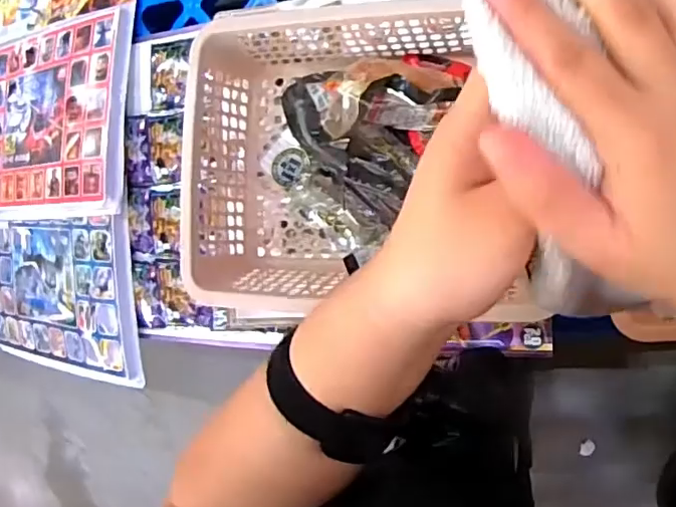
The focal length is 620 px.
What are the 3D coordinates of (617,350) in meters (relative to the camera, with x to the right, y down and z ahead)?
(0.307, 0.116, 0.639)

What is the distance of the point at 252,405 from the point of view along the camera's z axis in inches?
11.54

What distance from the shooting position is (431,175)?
0.23 meters

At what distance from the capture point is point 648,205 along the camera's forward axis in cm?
17.9

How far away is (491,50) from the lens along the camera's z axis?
185mm

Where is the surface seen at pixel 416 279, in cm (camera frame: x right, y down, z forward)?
(3.0, 1.0, 23.3)

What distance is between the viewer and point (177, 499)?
0.32 metres

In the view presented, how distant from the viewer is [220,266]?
23.16 inches

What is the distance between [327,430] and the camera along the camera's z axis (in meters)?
0.28

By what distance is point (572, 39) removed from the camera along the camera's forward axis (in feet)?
0.58

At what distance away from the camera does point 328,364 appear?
265mm
